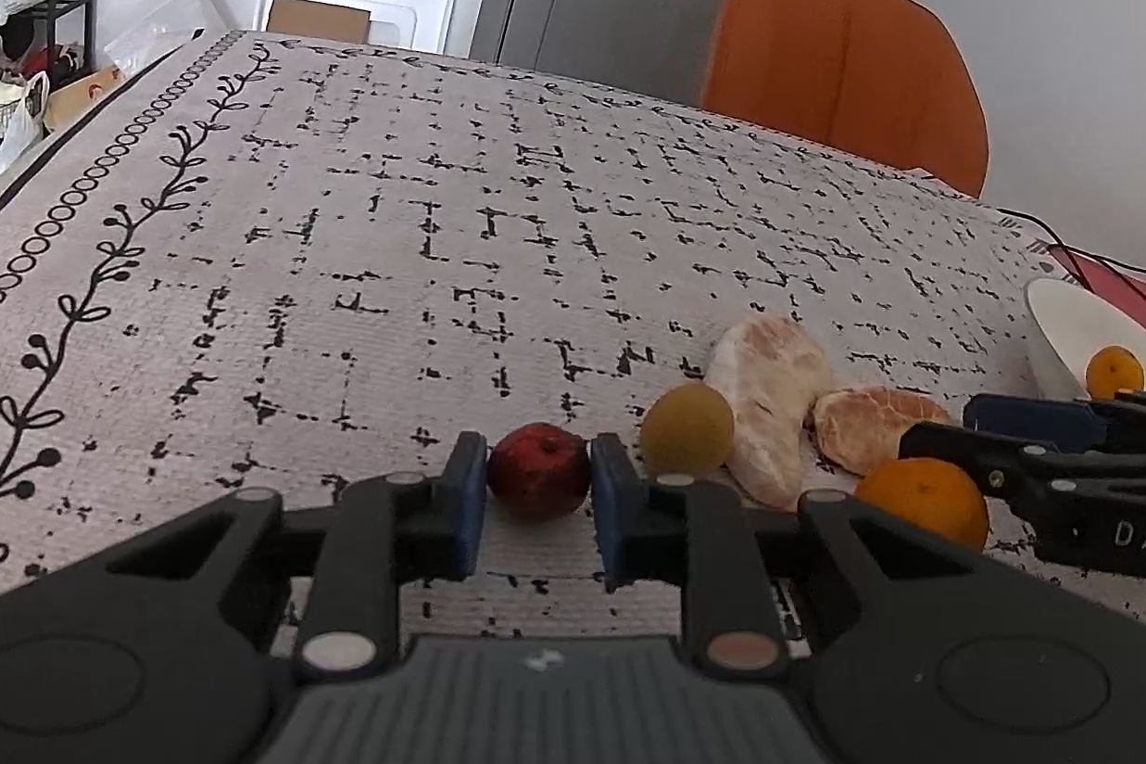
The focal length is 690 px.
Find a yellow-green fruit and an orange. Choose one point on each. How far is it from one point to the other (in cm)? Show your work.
Yellow-green fruit: at (690, 426), depth ≈ 18.2 cm
Orange: at (927, 493), depth ≈ 16.6 cm
Offset in the image plane ≈ 7.1 cm
Depth offset = 18.2 - 16.6 = 1.6 cm
Total distance = √(offset in the image plane² + depth offset²) = √(7.1² + 1.6²) = 7.3 cm
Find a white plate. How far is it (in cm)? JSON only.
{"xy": [1071, 325], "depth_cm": 32.3}
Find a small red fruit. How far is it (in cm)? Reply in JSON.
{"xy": [541, 464], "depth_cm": 14.5}
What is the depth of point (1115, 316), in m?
0.33
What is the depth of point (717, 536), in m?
0.09
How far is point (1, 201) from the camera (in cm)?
20.4
